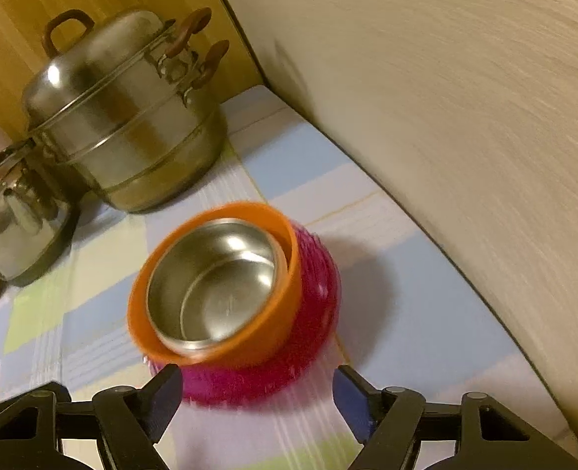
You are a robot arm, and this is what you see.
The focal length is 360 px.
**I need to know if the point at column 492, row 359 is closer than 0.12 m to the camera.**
No

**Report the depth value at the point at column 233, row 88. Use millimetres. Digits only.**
733

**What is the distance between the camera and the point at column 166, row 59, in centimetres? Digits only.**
42.9

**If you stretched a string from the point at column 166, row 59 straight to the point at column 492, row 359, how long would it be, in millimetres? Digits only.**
488

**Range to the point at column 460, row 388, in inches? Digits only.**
9.4

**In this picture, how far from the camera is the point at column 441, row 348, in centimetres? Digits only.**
26.5

